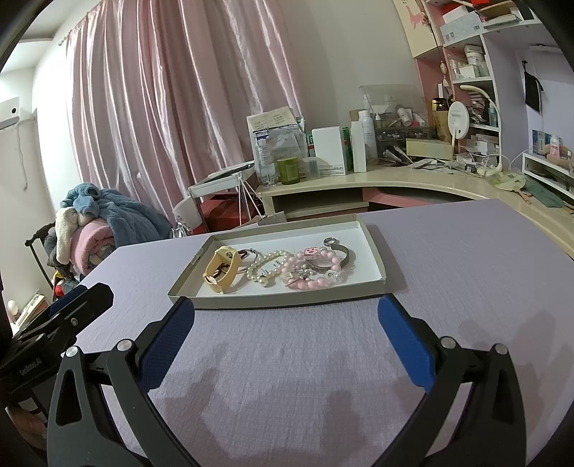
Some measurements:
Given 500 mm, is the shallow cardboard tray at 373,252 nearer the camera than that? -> yes
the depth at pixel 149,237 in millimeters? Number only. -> 1061
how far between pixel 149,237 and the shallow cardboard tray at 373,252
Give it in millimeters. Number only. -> 1168
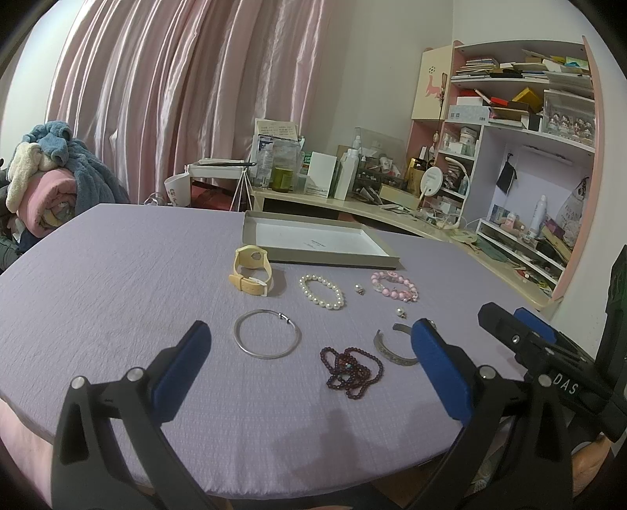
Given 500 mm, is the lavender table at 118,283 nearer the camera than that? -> yes
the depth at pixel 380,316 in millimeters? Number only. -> 315
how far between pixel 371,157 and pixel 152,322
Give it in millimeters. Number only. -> 1272
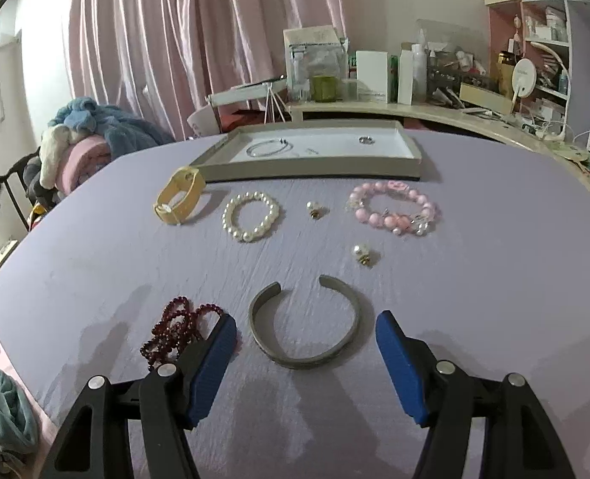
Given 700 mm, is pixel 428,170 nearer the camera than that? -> yes
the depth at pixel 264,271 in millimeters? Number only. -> 194
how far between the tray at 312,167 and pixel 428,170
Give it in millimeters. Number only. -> 152
